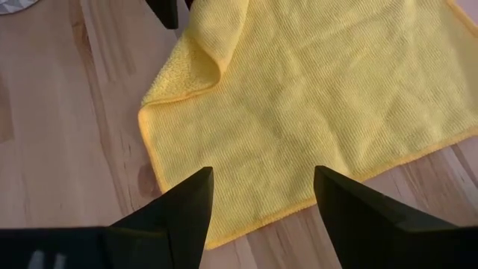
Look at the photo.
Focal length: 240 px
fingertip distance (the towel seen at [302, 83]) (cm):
13
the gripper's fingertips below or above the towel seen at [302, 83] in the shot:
below
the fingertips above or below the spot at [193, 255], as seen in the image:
above
